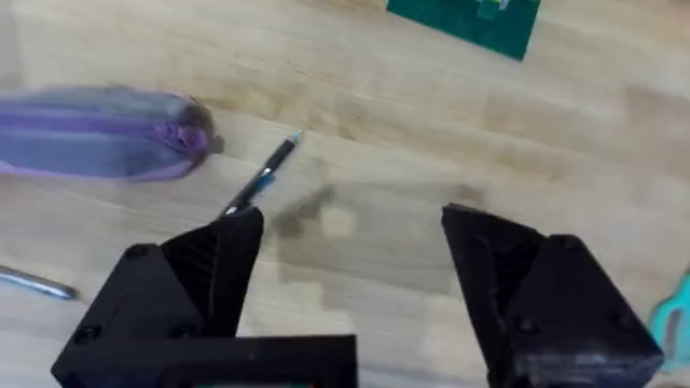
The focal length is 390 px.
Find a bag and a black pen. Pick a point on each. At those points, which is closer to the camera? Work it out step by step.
Bag: at (102, 134), depth ≈ 29.6 cm
Black pen: at (260, 178), depth ≈ 39.1 cm
Depths: 29.6 < 39.1
Closer: bag
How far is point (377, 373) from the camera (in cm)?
40.1
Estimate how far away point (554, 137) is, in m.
0.436
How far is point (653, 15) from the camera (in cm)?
45.7
